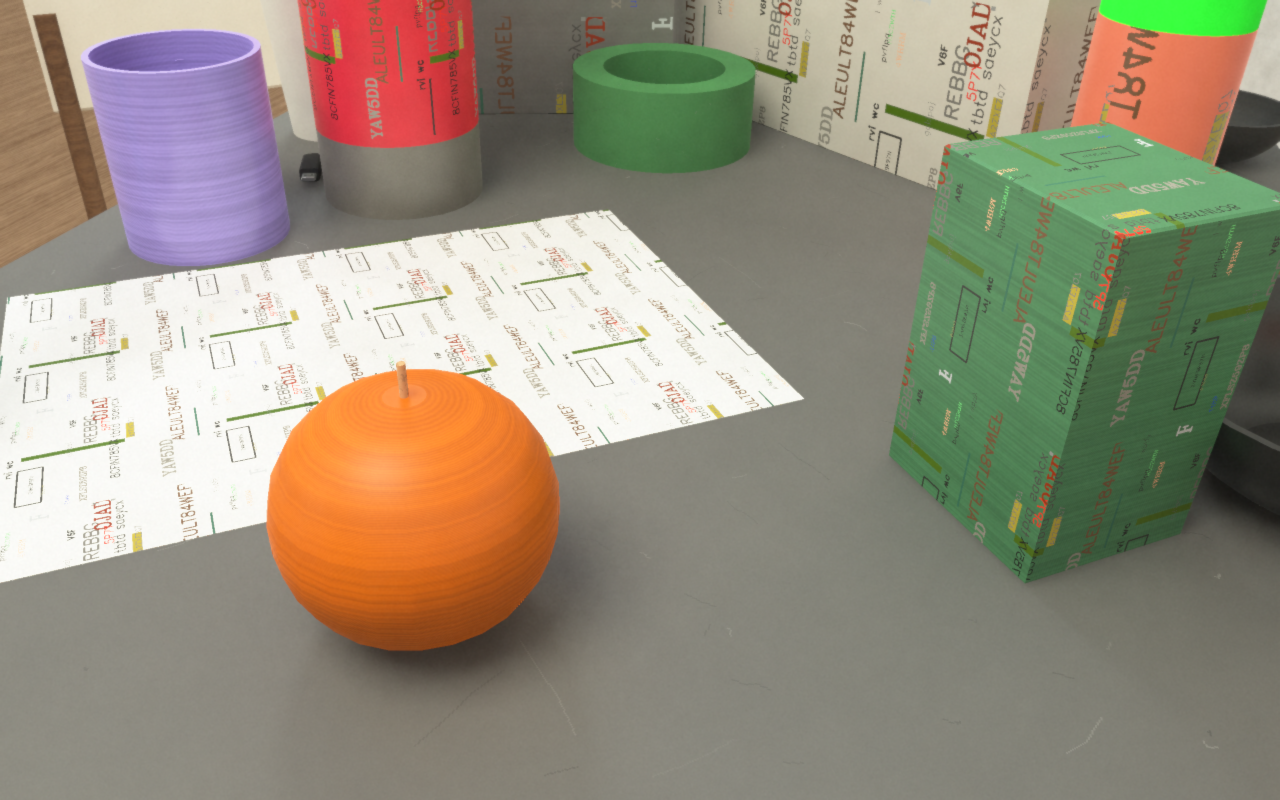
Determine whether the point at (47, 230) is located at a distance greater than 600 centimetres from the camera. No.
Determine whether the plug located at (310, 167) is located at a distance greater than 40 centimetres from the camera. Yes.
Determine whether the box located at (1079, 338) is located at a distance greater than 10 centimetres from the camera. Yes.
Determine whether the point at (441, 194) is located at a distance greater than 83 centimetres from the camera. No.
